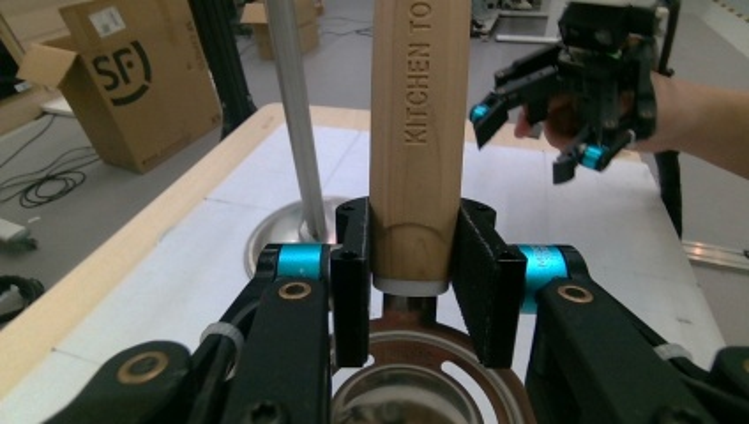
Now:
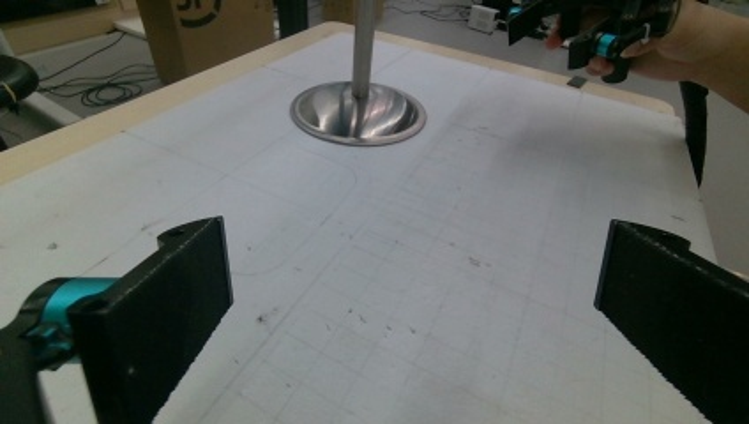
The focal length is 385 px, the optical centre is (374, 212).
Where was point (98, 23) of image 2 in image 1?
[24, 111]
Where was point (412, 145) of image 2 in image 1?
hidden
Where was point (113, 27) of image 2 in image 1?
[41, 111]
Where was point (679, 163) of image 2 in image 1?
[663, 233]
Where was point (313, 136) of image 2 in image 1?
hidden
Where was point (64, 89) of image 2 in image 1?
[0, 193]
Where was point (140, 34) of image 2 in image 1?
[71, 114]
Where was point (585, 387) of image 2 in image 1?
out of view
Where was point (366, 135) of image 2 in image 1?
hidden
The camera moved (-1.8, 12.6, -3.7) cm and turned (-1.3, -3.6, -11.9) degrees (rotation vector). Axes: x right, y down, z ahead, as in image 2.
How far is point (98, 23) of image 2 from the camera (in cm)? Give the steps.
Same point in image 1: (24, 111)
Lens distortion: small
Corrected for the turn = (24, 111) rotated by (1.3, 3.6, 11.9) degrees = (91, 42)
Disparity in y = 42 − 23 = 19 px
Pixels from centre = 42 − 212 = -170 px
Depth = (focal length × move down − pixels from centre × move ahead) ÷ disparity = (385 × 12.6 − (-170) × (-3.7)) ÷ 19 = (4851 − 629) ÷ 19 = 4222 ÷ 19 = 222.2 cm
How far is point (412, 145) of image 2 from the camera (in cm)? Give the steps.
Same point in image 1: hidden, so can't triangulate
Depth ≈ 38.1 cm
